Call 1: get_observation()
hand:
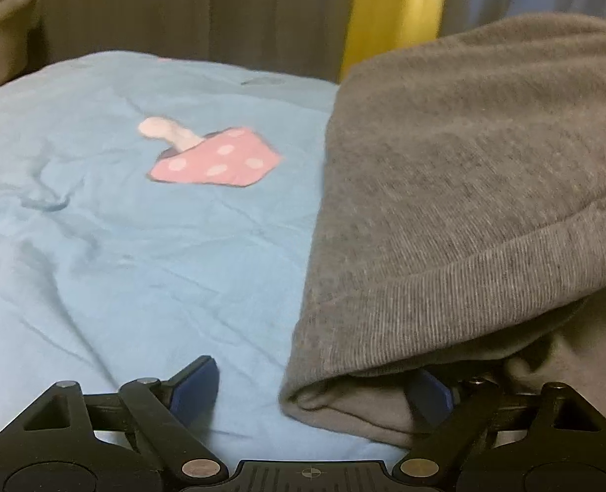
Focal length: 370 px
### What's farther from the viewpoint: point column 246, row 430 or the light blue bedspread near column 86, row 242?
The light blue bedspread near column 86, row 242.

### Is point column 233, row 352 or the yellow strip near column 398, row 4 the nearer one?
Point column 233, row 352.

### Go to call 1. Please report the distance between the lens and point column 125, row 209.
23.9 centimetres.

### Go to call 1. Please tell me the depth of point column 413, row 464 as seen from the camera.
6.0 centimetres.

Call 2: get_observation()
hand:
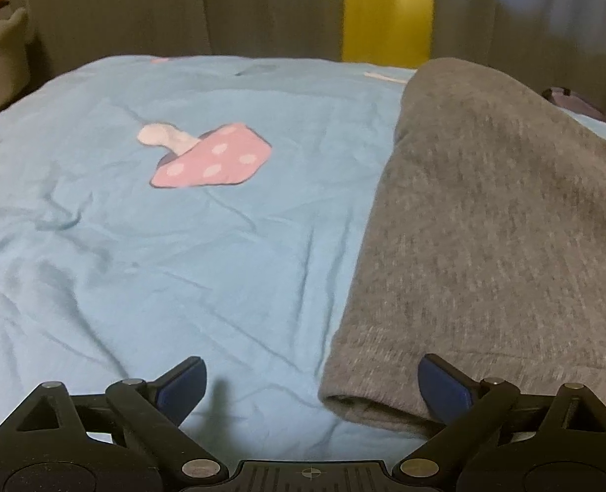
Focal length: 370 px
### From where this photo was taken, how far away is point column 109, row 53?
111.4 centimetres.

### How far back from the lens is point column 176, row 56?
111.2 centimetres.

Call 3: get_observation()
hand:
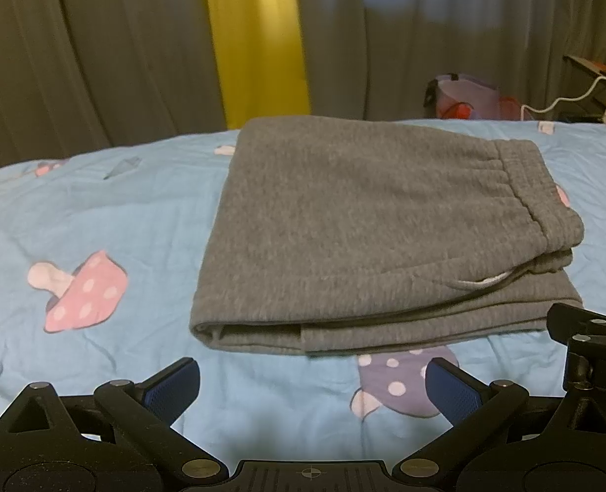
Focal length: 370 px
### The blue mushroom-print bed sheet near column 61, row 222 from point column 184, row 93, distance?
80.0 centimetres.

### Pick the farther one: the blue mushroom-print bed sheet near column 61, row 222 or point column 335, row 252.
The blue mushroom-print bed sheet near column 61, row 222.

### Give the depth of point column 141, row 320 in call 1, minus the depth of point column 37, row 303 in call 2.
-2.8 centimetres.

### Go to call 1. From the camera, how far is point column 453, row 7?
86.0 centimetres.

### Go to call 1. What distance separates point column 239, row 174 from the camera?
27.7 centimetres.

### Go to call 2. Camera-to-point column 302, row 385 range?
17.1 centimetres.

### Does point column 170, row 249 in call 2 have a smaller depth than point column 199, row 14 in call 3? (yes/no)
Yes.

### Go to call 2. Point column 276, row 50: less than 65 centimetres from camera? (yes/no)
No.

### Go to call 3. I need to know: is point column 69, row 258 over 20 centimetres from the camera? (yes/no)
Yes.

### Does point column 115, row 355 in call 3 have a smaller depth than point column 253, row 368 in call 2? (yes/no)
No.

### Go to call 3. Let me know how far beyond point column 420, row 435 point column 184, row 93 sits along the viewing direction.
84.4 centimetres.

